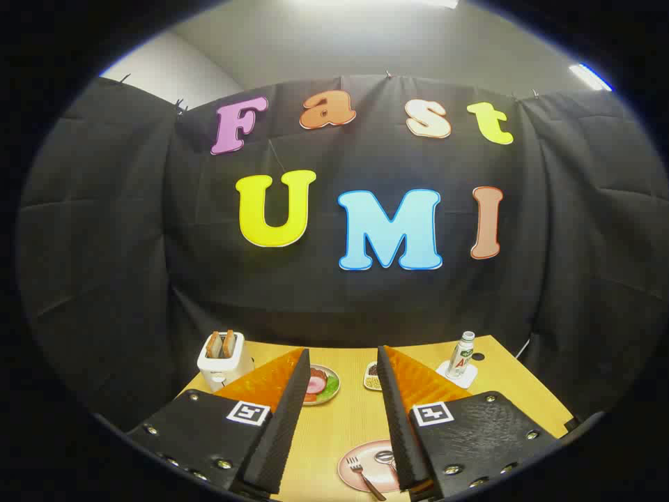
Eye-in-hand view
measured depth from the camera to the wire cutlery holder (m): not visible
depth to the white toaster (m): 0.441
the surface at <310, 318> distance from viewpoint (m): 0.829
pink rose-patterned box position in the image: no pink rose-patterned box in view
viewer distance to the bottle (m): 0.548
